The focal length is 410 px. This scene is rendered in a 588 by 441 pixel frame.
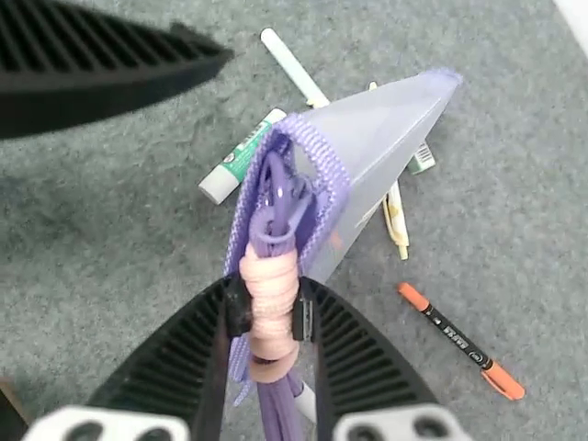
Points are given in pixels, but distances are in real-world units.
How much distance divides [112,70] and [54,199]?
0.235 meters

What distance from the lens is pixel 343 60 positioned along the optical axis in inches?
13.32

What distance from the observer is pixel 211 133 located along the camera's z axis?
11.98 inches

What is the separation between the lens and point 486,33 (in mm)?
379

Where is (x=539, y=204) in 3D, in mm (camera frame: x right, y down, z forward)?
(214, -15, 376)

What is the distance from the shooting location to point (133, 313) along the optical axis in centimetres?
28.0

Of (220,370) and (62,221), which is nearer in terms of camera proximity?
(220,370)

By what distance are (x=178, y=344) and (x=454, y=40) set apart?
1.218 feet

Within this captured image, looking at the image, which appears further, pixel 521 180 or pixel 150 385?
pixel 521 180

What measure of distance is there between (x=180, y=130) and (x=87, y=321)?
5.63 inches

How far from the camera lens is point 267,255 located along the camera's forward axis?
0.108 meters

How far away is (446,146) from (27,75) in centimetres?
33.6

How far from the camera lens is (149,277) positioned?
0.284 metres

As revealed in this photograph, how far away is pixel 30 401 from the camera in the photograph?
0.260m

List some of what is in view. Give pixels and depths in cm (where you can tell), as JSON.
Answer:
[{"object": "orange pen", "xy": [459, 341], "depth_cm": 33.1}, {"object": "cream pen", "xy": [395, 221], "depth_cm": 33.5}, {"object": "pouch", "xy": [377, 138]}, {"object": "white pen", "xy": [289, 60], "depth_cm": 31.6}]

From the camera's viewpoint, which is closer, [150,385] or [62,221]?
[150,385]

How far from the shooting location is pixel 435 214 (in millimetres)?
347

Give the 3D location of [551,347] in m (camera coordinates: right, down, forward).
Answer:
(0.218, 0.111, 0.364)
